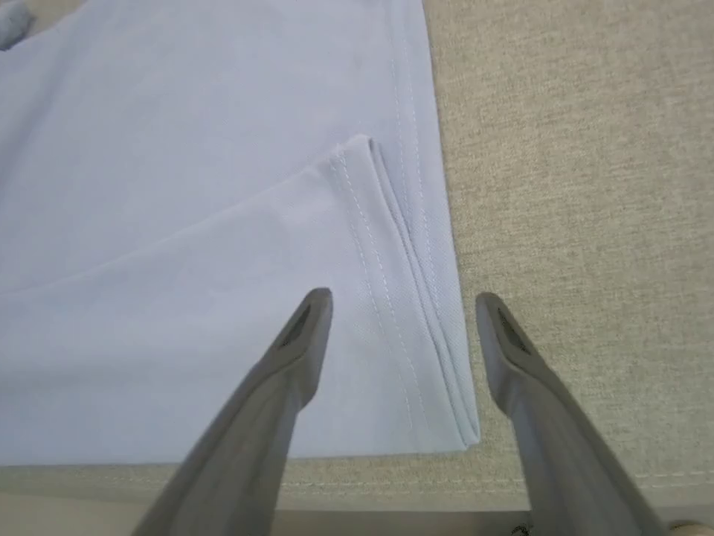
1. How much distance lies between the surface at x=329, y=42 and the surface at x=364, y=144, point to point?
About 2.3 in, straight-line.
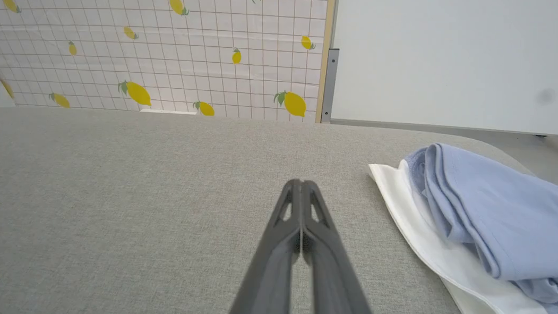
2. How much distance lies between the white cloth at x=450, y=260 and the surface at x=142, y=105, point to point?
About 43.1 in, straight-line.
